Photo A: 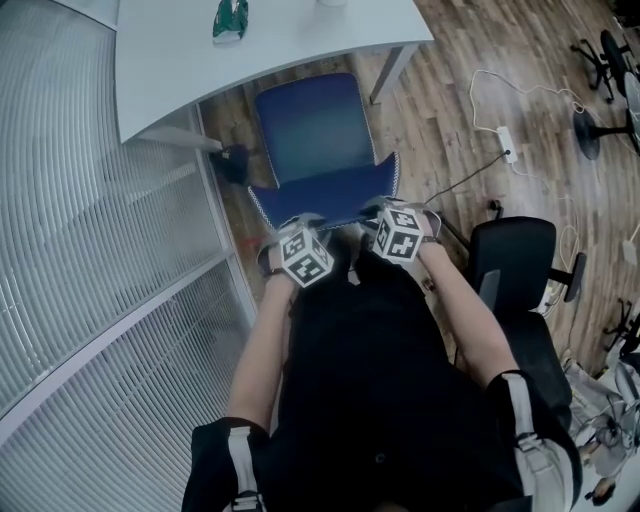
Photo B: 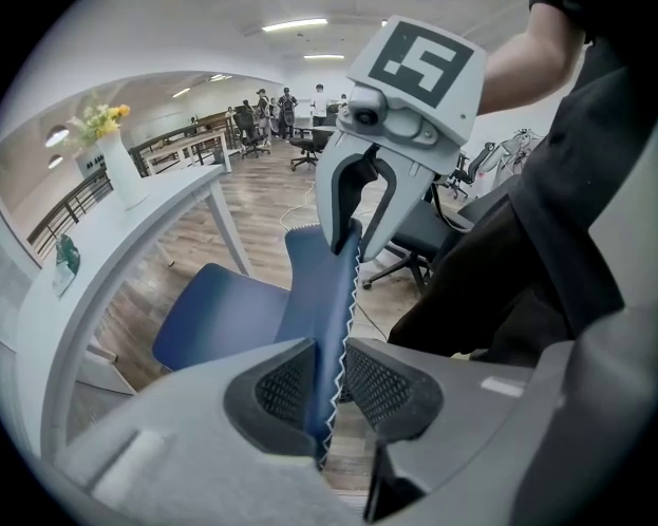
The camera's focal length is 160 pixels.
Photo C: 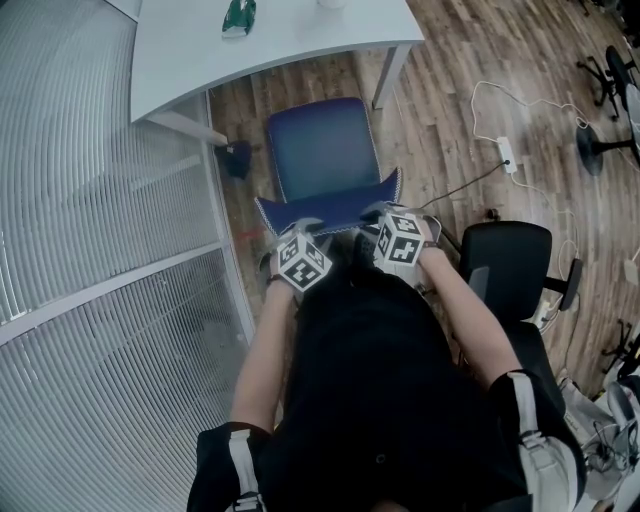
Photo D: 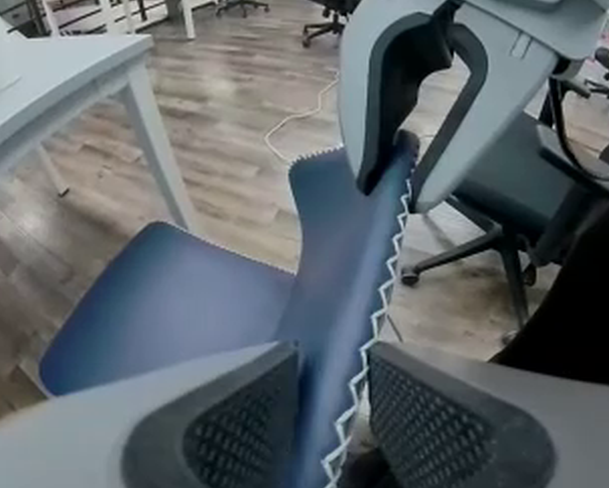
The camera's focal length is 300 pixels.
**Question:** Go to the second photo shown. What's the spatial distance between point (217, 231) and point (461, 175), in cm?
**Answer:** 334.5 cm

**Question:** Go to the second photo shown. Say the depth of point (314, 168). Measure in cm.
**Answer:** 239.0 cm

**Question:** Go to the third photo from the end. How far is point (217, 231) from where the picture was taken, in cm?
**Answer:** 131.3 cm

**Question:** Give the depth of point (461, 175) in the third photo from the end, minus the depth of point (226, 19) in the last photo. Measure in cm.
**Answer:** -99.7 cm

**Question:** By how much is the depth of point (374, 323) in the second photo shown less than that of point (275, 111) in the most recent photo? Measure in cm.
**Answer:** 77.1 cm

